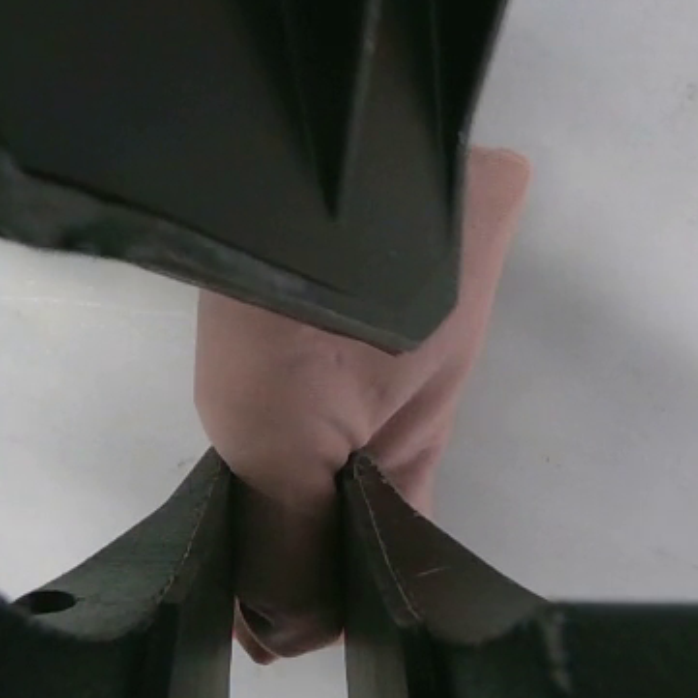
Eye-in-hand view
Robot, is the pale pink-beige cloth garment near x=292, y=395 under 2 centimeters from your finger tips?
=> No.
